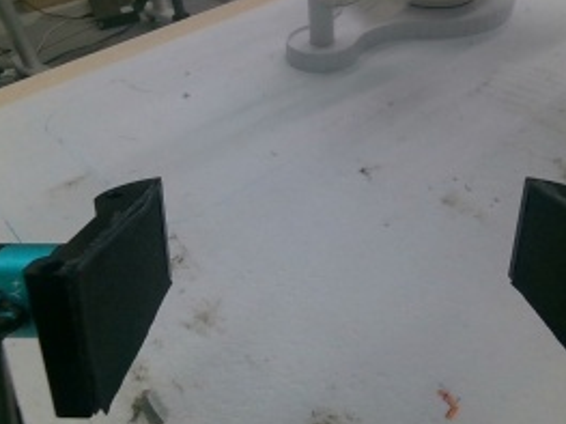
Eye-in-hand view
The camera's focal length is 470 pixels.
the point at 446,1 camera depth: 39.0 cm.
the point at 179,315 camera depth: 21.5 cm.
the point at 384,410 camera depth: 17.8 cm.
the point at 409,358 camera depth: 19.2 cm.
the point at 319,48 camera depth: 36.4 cm.
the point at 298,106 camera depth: 33.3 cm.
